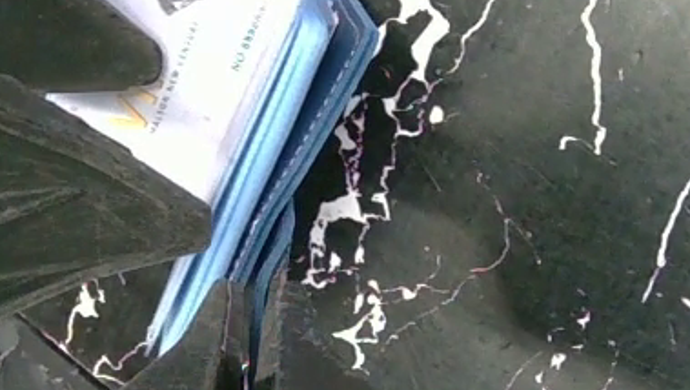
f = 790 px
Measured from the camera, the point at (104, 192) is 6 inches away.
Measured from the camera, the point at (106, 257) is 7 inches away.
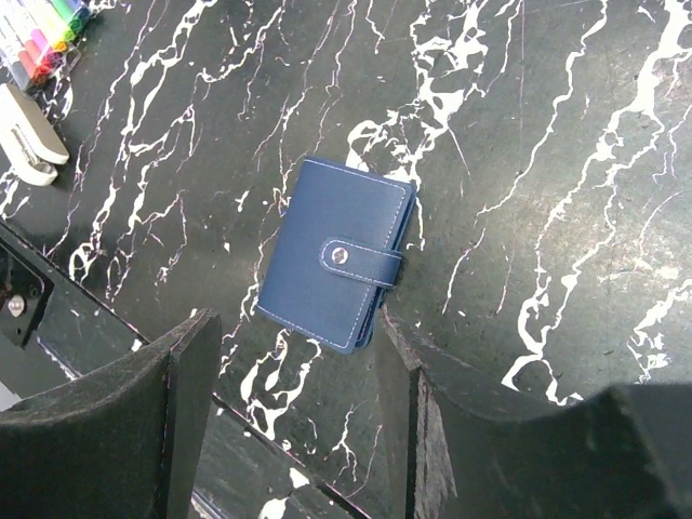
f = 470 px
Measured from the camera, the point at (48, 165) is 16 inches away.
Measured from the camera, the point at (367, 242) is 11 inches away.
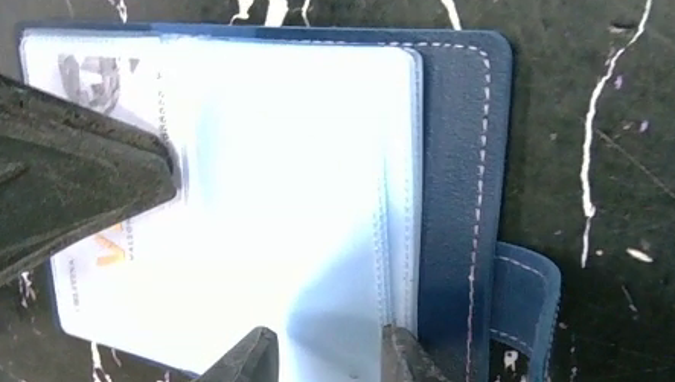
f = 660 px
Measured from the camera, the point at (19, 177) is 6 inches away.
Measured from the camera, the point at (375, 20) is 6 inches away.
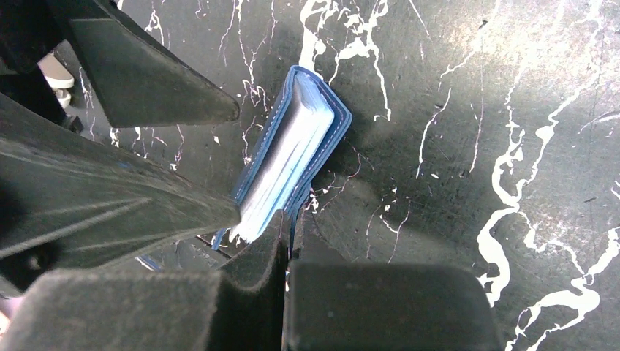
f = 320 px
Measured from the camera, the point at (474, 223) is 7 inches away.
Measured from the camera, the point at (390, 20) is 7 inches away.
